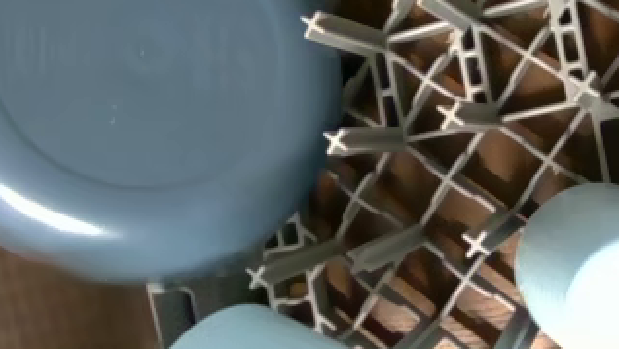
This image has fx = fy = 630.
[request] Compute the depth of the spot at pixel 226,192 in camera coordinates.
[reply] 29.1 centimeters.
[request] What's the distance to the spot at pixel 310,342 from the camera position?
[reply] 24.7 centimeters.
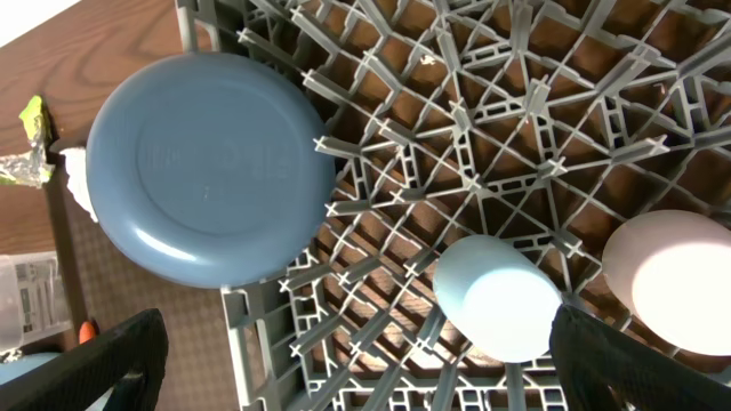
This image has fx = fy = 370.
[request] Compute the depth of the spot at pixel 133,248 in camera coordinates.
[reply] 27.1 centimeters.
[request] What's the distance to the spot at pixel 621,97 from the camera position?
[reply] 28.8 centimeters.
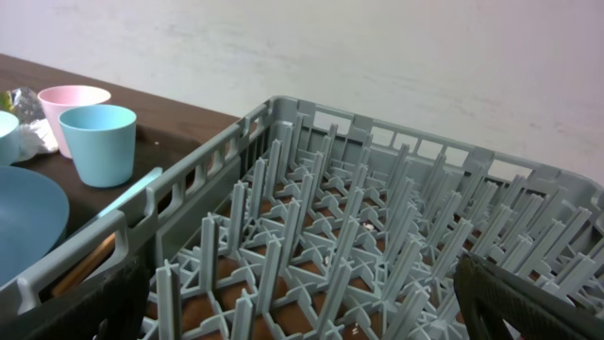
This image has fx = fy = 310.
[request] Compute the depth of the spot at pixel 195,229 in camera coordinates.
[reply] 31.9 centimeters.
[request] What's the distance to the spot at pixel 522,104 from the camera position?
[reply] 51.4 centimeters.
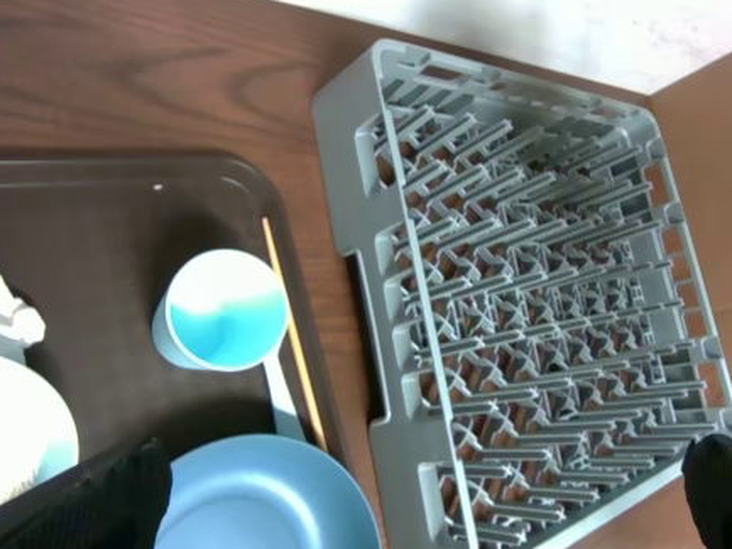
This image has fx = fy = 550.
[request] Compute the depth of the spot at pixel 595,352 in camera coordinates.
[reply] 65.8 centimeters.
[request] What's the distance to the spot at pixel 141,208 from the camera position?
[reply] 42.8 centimeters.
